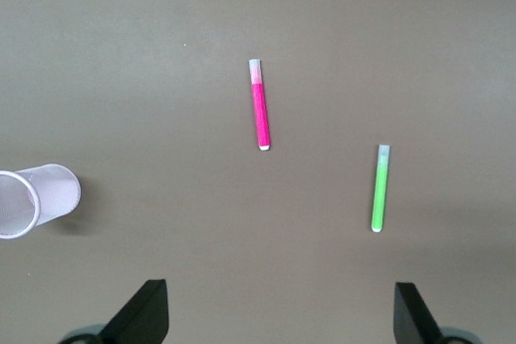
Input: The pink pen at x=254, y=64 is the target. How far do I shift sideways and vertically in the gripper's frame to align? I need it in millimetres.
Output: Shift 67 millimetres left and 138 millimetres up.
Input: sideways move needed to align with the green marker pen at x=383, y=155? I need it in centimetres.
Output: 12.1 centimetres right, roughly.
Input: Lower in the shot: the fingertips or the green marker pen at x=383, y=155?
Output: The fingertips are lower in the shot.
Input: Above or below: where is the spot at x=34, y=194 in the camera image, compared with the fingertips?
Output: In the camera image, the spot at x=34, y=194 is above the fingertips.
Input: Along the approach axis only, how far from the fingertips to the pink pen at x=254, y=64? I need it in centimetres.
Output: About 41.4 centimetres.
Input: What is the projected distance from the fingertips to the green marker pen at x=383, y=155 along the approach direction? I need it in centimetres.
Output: 41.0 centimetres ahead.
